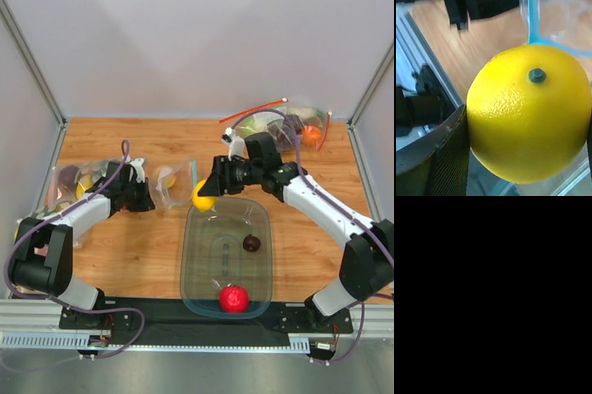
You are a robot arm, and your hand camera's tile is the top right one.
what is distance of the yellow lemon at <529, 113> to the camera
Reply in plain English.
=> The yellow lemon at <529, 113> lies at roughly 114 millimetres from the camera.
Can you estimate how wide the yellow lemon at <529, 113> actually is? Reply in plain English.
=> The yellow lemon at <529, 113> is roughly 54 millimetres across.
